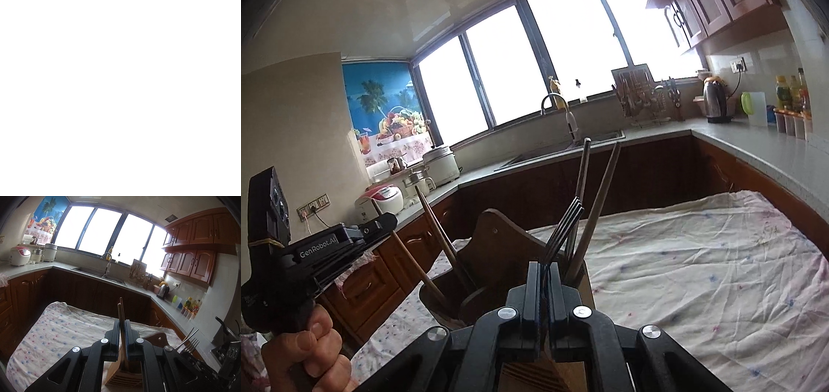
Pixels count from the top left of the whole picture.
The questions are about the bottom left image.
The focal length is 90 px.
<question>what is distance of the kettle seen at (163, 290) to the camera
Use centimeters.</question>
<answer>137.4 cm</answer>
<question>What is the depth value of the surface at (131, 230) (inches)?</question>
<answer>53.5 in</answer>
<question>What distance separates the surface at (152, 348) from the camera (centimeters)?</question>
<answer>6.7 cm</answer>
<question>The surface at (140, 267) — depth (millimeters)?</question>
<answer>1479 mm</answer>
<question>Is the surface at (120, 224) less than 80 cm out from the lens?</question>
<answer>No</answer>
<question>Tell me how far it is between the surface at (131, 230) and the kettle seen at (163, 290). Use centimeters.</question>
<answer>121.1 cm</answer>
